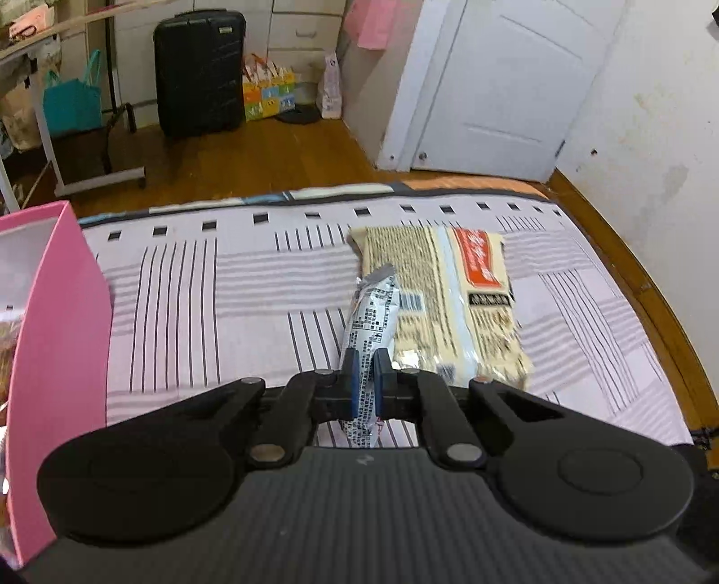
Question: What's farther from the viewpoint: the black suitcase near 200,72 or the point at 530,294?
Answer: black suitcase near 200,72

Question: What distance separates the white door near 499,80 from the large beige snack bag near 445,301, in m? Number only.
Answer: 1.219

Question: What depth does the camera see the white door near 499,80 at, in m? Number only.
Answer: 1.063

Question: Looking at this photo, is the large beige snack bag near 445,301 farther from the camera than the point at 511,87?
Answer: no

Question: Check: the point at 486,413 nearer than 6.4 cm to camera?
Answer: no

